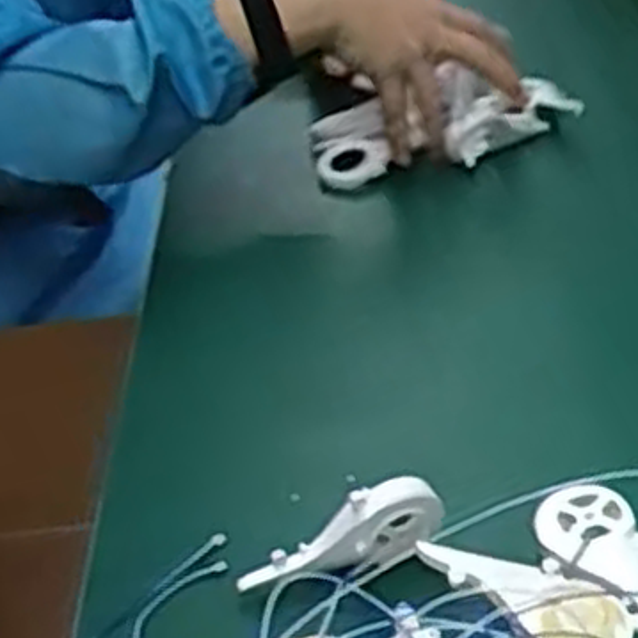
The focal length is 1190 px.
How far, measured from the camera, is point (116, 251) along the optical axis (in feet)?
3.480

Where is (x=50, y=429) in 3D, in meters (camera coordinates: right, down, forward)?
(-0.217, 0.090, 0.980)

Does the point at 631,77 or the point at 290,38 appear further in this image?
the point at 631,77

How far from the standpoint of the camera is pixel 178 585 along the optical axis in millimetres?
539

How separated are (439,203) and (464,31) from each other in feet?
0.390

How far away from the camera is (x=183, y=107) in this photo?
784 millimetres

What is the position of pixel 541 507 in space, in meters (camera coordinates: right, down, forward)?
(0.101, 0.085, 0.532)

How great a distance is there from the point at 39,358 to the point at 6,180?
180 mm

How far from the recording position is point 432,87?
858 millimetres

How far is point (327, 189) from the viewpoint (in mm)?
868

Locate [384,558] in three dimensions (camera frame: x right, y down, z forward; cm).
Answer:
(2.9, 10.8, 52.8)

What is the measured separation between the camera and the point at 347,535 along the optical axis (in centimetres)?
52.0

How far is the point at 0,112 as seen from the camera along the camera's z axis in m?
0.765

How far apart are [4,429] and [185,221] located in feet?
0.846

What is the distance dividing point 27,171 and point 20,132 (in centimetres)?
2.7

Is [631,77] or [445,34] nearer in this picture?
[445,34]

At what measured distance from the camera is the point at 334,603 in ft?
1.605

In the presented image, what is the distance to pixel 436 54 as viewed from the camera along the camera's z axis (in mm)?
842

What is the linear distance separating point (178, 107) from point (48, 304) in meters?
0.349

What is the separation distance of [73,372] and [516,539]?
509 millimetres
